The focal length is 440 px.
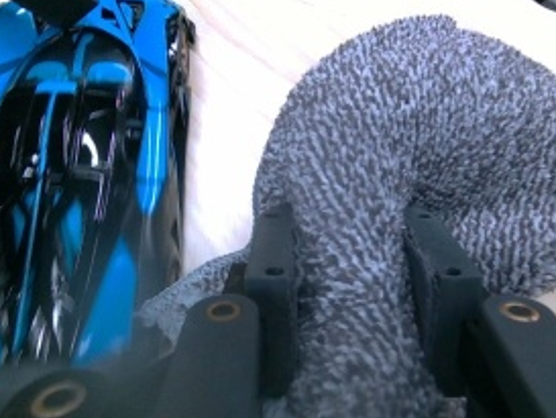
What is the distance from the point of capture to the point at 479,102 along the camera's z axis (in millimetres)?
99

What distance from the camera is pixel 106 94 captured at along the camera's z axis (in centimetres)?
13.9

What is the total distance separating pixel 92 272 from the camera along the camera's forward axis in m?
0.12

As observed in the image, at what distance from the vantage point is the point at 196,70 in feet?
0.58

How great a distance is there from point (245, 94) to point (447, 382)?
13.2 cm

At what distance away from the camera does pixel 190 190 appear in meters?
0.16

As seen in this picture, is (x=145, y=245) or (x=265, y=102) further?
(x=265, y=102)

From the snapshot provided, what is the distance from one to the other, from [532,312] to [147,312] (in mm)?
80

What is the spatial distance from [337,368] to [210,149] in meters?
0.11

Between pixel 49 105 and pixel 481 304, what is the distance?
125 millimetres

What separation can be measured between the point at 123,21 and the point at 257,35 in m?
0.05

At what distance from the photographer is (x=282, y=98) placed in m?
0.17

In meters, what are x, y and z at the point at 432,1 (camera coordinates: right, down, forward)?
(0.069, -0.093, 0.194)

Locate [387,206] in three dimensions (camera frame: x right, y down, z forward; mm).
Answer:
(23, 0, 92)

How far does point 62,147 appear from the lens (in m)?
0.13

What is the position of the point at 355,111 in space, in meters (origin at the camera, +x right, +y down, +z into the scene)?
(0.018, -0.023, 0.102)

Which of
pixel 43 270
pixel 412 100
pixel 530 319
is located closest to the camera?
pixel 530 319

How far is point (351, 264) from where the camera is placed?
8.6cm

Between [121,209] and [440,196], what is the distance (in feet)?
0.29

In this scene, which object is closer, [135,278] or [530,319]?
[530,319]

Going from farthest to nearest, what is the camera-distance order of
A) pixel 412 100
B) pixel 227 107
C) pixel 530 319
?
pixel 227 107 → pixel 412 100 → pixel 530 319

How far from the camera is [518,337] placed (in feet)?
0.20

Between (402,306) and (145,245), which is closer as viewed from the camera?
(402,306)
